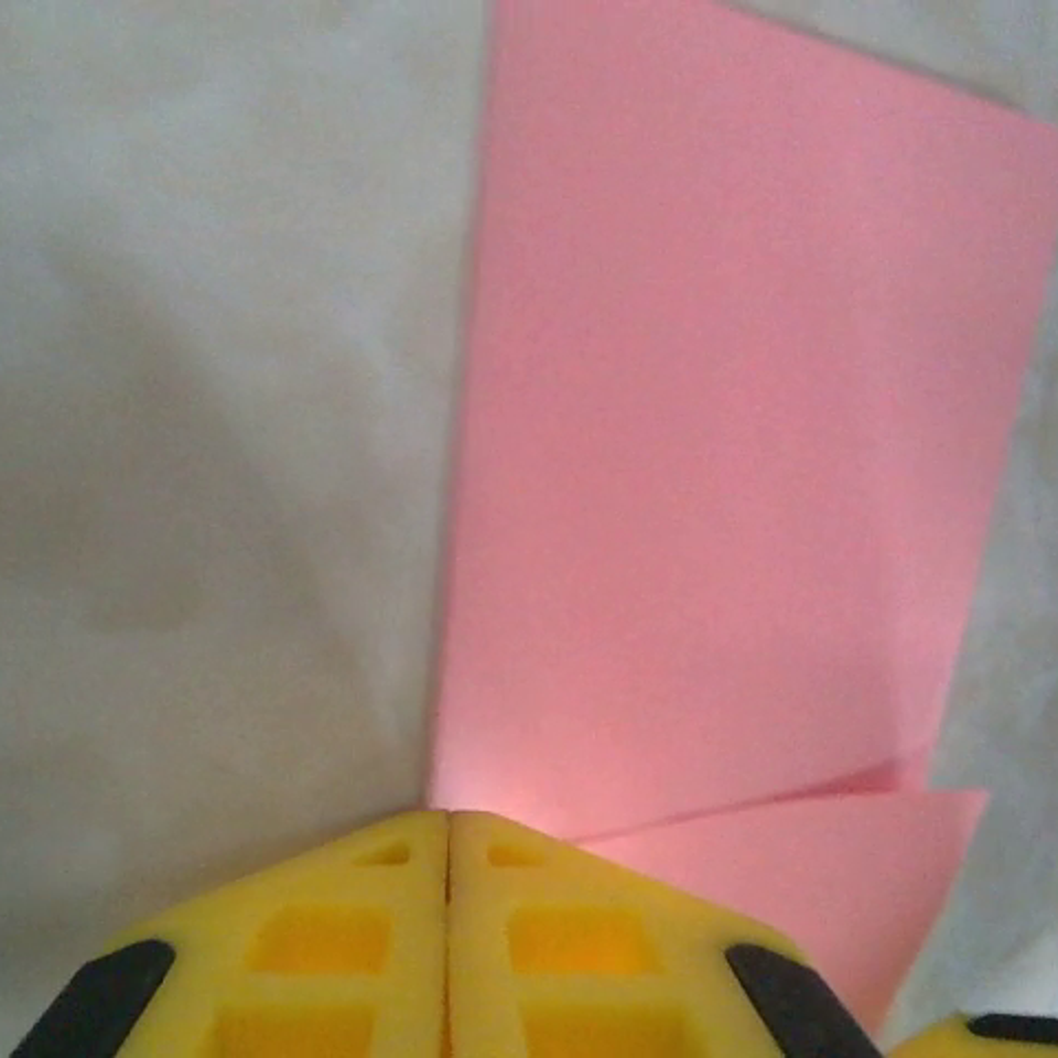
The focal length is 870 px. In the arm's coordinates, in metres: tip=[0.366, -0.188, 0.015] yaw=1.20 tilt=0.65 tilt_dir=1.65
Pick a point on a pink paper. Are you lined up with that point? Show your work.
Pink paper: at (761, 247)
Where the gripper would land, going straight down: (437, 843)
Error right in the image: about 0.045 m
Error up in the image: about 0.066 m
Image right, in the arm's axes = (cos(yaw), sin(yaw)) = (cos(1.20), sin(1.20)) = (0.362, 0.932)
Image up, in the arm's axes = (-sin(yaw), cos(yaw)) = (-0.932, 0.362)
Move = error right * image right + error up * image up = 0.045 * (0.362, 0.932) + 0.066 * (-0.932, 0.362) = (-0.045, 0.066) m
Goal = tip + move = (0.366, -0.188) + (-0.045, 0.066) = (0.321, -0.122) m
Distance to move = sqrt((-0.045)^2 + 0.066^2) = 0.080 m
Lined up (within 0.02 m)? 0.080 >= 0.02, so no
